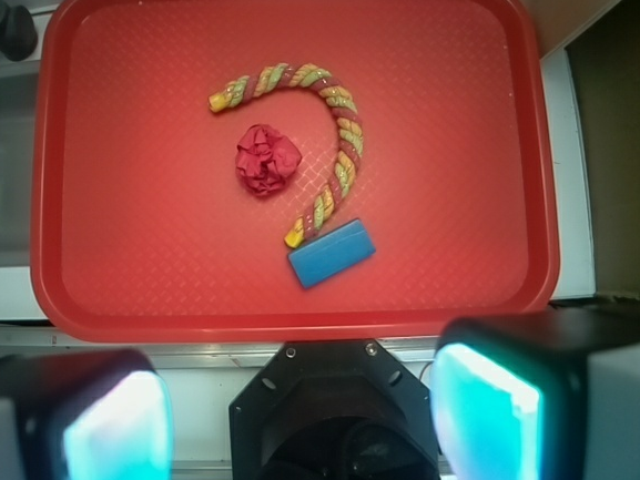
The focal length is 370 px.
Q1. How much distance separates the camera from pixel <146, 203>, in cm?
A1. 28.0 centimeters

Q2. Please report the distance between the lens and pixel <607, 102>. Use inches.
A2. 11.1 inches

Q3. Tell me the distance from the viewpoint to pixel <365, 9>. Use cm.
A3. 30.3 centimeters

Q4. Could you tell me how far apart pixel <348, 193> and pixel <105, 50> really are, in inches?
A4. 9.2 inches

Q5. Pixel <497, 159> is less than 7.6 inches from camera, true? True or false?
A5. False

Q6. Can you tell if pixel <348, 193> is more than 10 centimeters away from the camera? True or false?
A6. True

